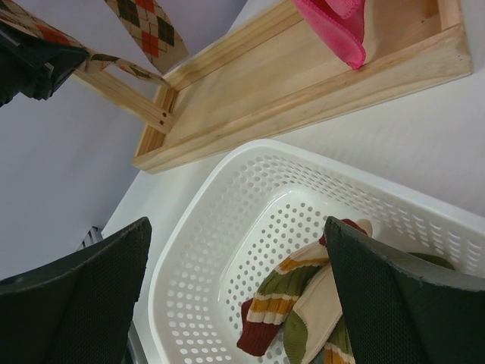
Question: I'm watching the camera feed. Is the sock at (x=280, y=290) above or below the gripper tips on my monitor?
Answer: below

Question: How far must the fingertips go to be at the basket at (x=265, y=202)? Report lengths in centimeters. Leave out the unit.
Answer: 23.3

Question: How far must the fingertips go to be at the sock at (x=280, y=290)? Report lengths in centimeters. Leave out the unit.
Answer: 14.6

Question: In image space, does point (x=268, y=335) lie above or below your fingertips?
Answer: below

